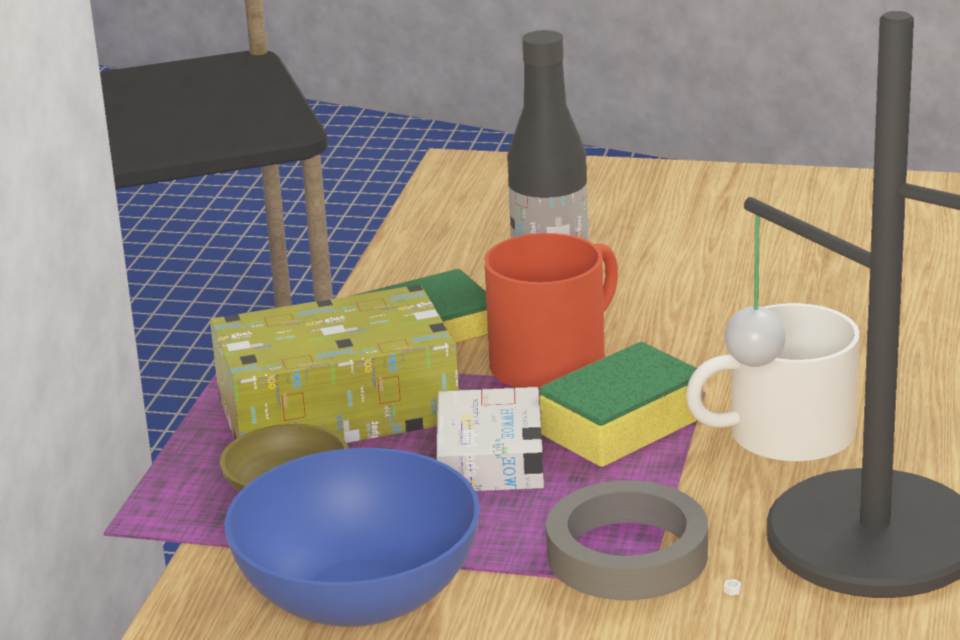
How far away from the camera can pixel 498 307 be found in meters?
1.584

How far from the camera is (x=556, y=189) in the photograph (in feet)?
5.336

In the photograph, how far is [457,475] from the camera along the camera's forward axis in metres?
1.383

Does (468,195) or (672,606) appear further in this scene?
(468,195)

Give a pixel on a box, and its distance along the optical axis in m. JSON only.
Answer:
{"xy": [336, 365], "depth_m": 1.513}

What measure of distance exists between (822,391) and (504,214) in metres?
0.481

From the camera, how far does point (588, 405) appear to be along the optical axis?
149.6 cm

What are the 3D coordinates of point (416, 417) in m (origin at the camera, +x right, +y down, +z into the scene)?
(-0.045, 0.069, 1.549)

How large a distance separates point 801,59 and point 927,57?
0.238 meters

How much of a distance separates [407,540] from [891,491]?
1.020 ft

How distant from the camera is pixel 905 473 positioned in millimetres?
1450

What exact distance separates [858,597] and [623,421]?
22.3 cm

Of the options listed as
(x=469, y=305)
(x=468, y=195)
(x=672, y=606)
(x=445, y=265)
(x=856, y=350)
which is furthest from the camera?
(x=468, y=195)

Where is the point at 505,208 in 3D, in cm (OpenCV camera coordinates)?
(2.2, -9.7, 189.5)

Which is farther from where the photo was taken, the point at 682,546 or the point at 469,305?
the point at 469,305

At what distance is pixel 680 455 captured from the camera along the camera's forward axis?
1.507m

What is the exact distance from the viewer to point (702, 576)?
137.8cm

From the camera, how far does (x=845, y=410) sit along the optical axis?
58.84 inches
